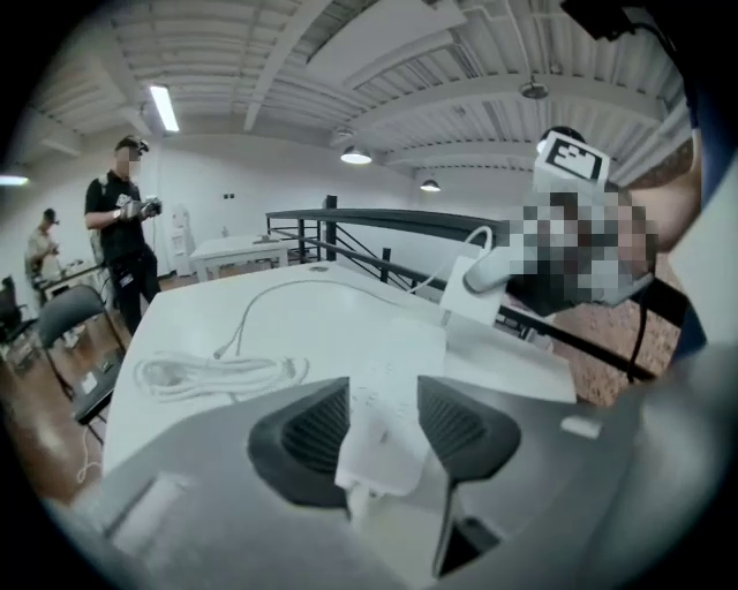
- Find out if the spot at (341, 229) is farther than 1.3 metres from the camera
[1] Yes
[2] No
- [1] Yes
- Of the two, the strip seen at (397, 375) and the charger seen at (471, 296), which is closest to the camera?
[1] the charger
[2] the strip
- [1] the charger
- Tell me the distance from the viewpoint to the spot at (423, 252).
[1] 4.9 metres
[2] 2.8 metres
- [1] 4.9 metres
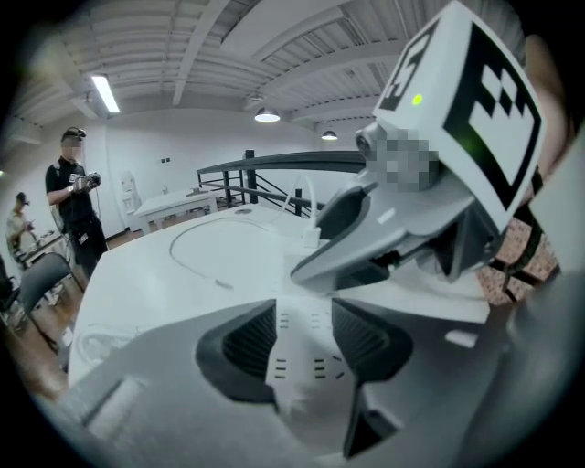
- Find out if the spot at (293, 150) is farther than 2.9 metres from the camera
[1] No
[2] Yes
- [2] Yes
- Of the two, the spot at (353, 183) and the spot at (224, 284), which is closest to the camera?
[1] the spot at (224, 284)
[2] the spot at (353, 183)
- [2] the spot at (353, 183)
- Tell me the distance from the viewpoint to the spot at (216, 249).
[1] 0.4 metres
[2] 0.3 metres
- [2] 0.3 metres
